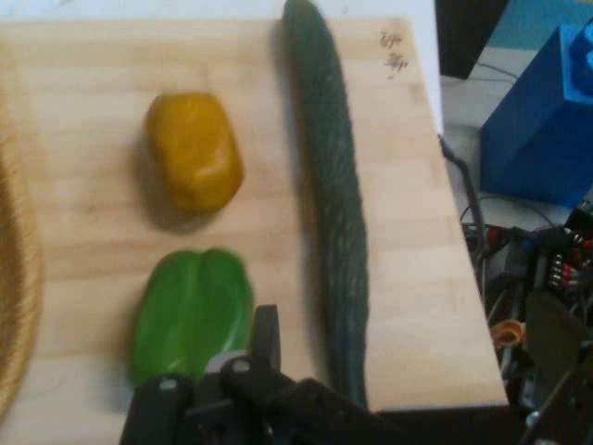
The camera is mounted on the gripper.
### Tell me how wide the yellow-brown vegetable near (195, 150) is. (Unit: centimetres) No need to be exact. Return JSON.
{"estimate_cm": 5}

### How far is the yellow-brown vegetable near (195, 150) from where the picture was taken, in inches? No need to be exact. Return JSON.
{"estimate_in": 14}

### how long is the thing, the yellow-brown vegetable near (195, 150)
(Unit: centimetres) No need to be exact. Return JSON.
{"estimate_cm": 8}

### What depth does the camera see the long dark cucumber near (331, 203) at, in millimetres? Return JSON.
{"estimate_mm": 385}

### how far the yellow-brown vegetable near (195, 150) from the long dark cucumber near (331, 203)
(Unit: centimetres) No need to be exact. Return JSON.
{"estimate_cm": 10}

